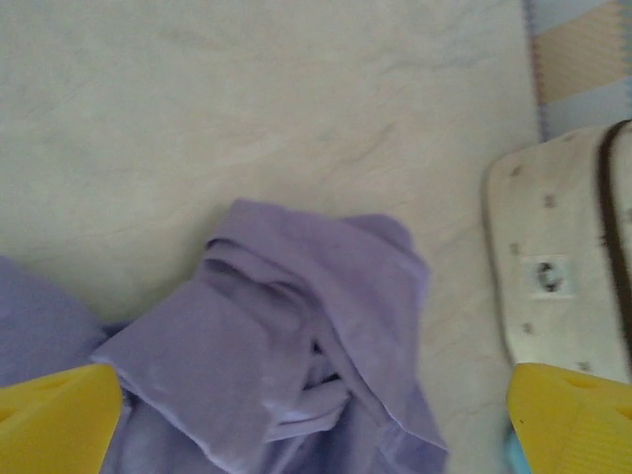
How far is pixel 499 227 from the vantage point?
38.7 cm

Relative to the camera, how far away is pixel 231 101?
267 millimetres

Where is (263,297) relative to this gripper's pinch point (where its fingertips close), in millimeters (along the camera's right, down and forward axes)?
(-27, -2, 127)

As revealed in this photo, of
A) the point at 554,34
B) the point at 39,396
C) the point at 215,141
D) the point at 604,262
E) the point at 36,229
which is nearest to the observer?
the point at 39,396

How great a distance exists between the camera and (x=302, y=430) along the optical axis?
21.7cm

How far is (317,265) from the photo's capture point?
0.235 meters

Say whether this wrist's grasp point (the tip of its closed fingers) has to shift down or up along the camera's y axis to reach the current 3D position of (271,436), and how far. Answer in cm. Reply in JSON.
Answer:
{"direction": "down", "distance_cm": 7.0}

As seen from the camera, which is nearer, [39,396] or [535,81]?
[39,396]

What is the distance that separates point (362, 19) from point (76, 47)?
8.79 inches

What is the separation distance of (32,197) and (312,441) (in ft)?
0.742

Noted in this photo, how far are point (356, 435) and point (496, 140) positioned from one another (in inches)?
13.10

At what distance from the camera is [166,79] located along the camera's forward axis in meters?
0.246

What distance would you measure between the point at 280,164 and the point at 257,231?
78mm

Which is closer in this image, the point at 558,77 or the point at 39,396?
the point at 39,396

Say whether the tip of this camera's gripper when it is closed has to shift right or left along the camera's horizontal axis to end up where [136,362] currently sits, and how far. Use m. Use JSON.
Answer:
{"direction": "left", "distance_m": 0.083}

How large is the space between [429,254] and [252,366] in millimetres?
215

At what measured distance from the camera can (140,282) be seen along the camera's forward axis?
0.766 feet

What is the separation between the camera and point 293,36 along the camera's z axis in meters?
0.294

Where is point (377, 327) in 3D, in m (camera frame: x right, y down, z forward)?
(0.044, 0.058, 0.253)

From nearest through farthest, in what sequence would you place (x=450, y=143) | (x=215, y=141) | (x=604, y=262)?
1. (x=215, y=141)
2. (x=604, y=262)
3. (x=450, y=143)

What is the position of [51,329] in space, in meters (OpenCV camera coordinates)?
(-0.125, 0.044, 0.186)

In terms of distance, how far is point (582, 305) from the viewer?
12.87 inches

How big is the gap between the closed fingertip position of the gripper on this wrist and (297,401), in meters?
0.133

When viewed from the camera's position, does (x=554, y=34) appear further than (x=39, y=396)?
Yes

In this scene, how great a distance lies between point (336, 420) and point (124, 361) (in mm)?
130

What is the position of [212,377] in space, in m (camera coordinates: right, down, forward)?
(-0.049, 0.069, 0.193)

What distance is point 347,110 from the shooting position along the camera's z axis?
1.038 feet
